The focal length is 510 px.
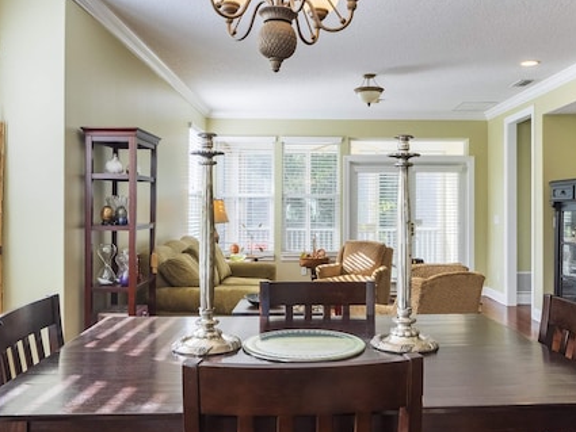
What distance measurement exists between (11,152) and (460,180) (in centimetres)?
592

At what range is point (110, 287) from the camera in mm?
3153

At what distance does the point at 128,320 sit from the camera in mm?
2051

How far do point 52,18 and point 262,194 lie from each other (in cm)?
458

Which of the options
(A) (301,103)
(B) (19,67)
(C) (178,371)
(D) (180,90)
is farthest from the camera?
(A) (301,103)

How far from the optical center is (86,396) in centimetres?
124

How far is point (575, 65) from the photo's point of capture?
4.55 m

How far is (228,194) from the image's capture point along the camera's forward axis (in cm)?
729

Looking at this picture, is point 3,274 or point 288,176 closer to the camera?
point 3,274

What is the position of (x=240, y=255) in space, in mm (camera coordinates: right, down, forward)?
(-628, 521, 6899)

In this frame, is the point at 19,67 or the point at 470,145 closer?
the point at 19,67

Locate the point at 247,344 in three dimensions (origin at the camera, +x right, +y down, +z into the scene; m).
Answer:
(-0.12, 0.39, 1.57)

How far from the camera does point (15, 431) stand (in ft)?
3.85

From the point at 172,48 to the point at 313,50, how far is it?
116 centimetres

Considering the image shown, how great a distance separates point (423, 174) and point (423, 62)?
2958 millimetres

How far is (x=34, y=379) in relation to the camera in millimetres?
1361

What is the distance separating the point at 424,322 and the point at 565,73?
3.93 meters

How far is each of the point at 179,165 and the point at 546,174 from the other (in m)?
3.96

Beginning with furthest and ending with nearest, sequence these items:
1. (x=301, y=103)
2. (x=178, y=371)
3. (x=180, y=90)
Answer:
(x=301, y=103) → (x=180, y=90) → (x=178, y=371)

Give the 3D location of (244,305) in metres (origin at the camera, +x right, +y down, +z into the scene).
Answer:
(-0.33, 0.68, 3.93)

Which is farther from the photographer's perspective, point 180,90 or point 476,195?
point 476,195

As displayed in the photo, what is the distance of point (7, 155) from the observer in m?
2.89

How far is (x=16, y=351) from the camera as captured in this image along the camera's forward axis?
1.54 m
